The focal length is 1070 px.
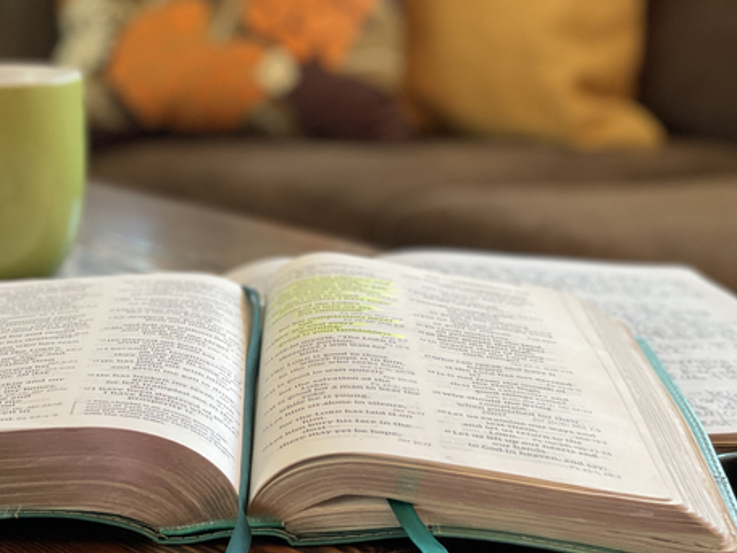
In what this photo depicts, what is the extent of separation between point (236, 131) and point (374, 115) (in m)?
0.22

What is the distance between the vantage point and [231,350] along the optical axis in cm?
50

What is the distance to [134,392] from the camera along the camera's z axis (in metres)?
0.43

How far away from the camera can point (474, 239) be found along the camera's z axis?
119 centimetres

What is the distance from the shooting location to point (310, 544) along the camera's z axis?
0.41 metres

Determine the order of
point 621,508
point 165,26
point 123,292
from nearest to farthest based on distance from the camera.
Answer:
point 621,508
point 123,292
point 165,26

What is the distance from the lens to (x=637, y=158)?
5.07 ft

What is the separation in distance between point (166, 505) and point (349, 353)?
4.4 inches

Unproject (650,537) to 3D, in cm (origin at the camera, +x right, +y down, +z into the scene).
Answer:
(11, 10, 41)

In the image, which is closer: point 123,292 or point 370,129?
point 123,292

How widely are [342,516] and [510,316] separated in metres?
0.18

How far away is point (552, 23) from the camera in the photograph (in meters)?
1.62

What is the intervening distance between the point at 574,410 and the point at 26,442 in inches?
9.0

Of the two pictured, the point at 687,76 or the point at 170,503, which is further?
the point at 687,76

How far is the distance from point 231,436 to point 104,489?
57mm

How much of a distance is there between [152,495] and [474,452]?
13 centimetres

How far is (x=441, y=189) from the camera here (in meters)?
1.34

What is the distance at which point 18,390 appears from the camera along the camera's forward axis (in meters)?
0.44

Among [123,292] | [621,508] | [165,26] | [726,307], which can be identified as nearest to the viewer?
[621,508]

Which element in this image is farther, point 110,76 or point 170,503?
point 110,76

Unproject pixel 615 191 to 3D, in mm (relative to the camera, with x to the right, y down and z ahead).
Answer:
(301, -105, 1324)

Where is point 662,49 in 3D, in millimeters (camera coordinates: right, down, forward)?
(460, -357, 1699)

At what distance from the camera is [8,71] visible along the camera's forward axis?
0.73 meters
